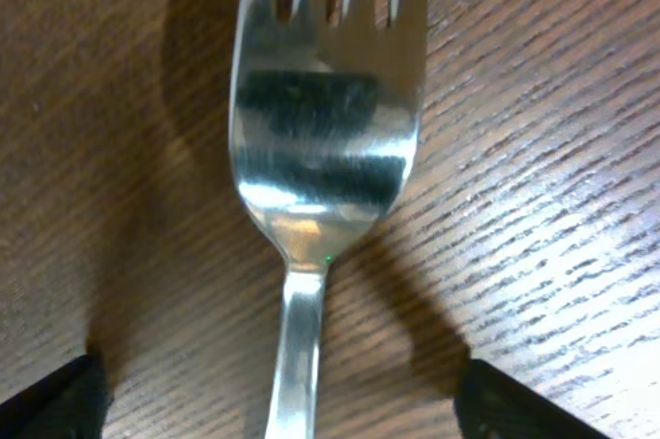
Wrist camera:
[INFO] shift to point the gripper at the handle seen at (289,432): right by 0.3 cm, then down by 1.2 cm
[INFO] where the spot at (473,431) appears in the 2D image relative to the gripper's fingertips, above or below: below
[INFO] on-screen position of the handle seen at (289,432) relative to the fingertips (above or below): below
